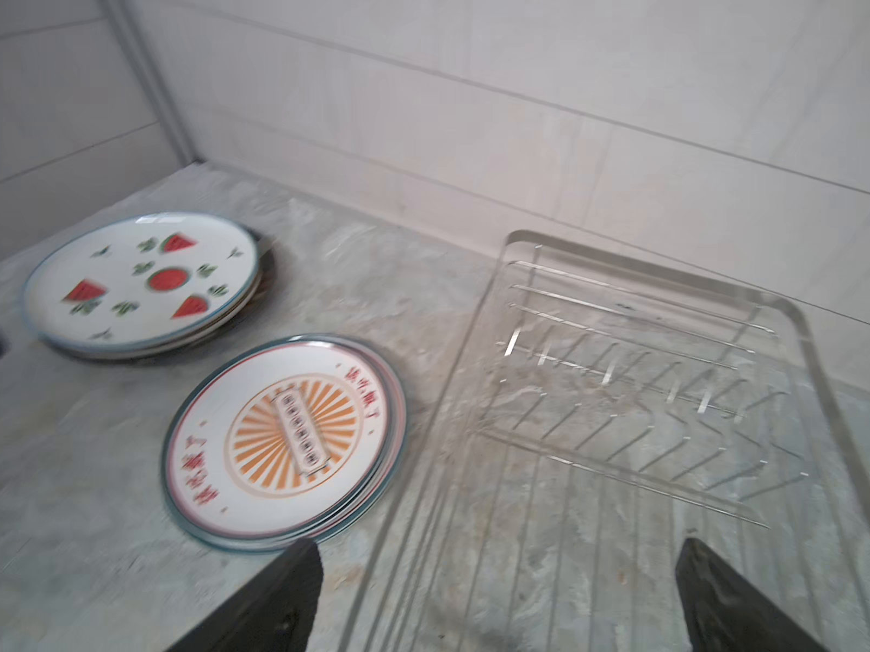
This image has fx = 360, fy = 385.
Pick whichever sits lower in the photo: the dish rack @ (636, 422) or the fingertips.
the fingertips

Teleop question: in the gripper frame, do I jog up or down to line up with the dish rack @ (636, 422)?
down

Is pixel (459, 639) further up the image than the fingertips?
no

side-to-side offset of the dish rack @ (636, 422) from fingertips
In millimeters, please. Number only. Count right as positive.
165

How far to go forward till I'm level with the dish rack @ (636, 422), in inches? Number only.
10.2

